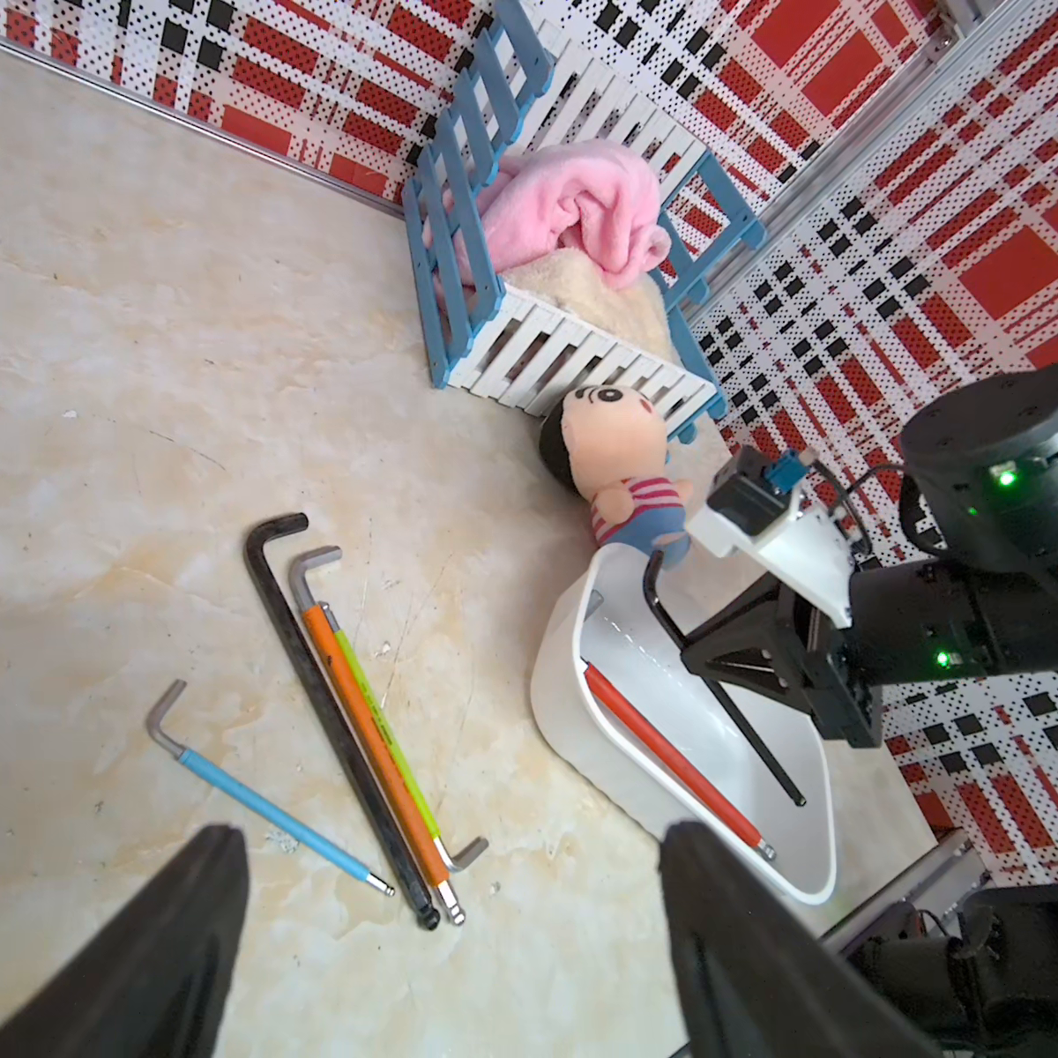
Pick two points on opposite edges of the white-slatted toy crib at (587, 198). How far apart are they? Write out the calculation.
True span ~ 36.1 cm
Edges: (538, 414), (617, 74)
Apparent span = sqrt((617 - 538)**2 + (414 - 74)**2) = 349 px
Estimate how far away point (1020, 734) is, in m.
0.645
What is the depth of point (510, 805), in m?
0.372
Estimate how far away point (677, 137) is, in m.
0.690
